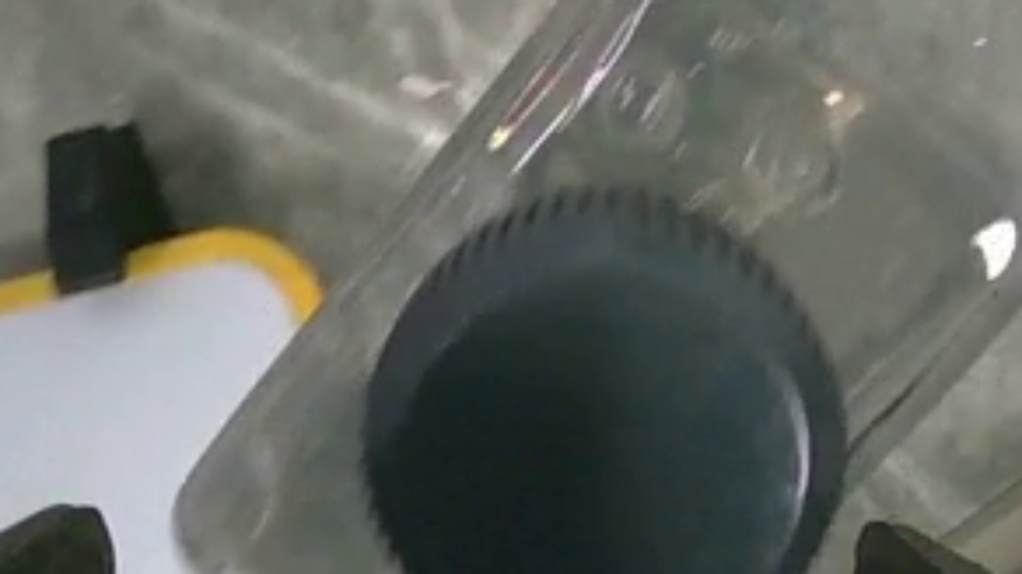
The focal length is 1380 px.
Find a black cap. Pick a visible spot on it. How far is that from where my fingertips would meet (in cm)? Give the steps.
Where the fingertips would meet: at (502, 553), depth ≈ 14.9 cm
Black cap: at (582, 421), depth ≈ 9.6 cm
Ahead = object depth - fingertip depth = 9.6 - 14.9 = -5.3 cm
Right of the fingertips ≈ 0.5 cm
Down from the fingertips ≈ -1.6 cm
Total distance = √(ahead² + right² + down²) = √((-5.3)² + 0.5² + (-1.6)²) = 5.6 cm
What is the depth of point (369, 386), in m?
0.099
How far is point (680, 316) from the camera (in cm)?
9.4
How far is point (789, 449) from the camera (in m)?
0.097
